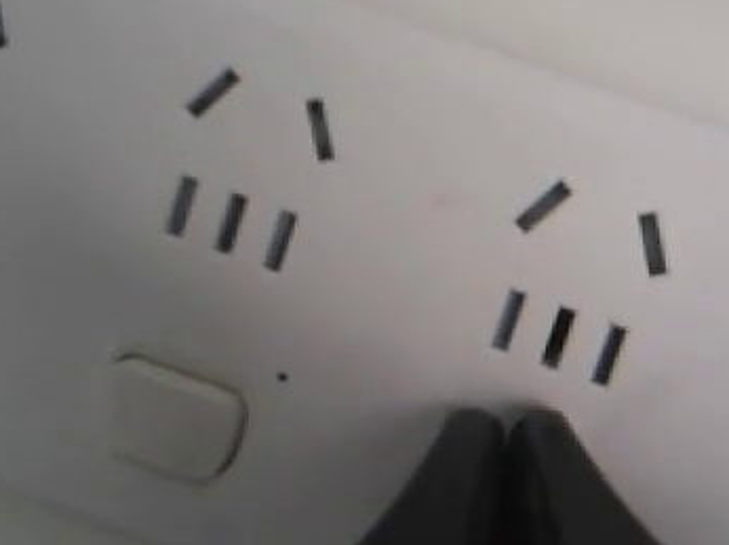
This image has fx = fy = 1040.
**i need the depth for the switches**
In camera coordinates, the switches have a depth of 13.1 centimeters.

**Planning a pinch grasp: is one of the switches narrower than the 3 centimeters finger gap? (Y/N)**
Y

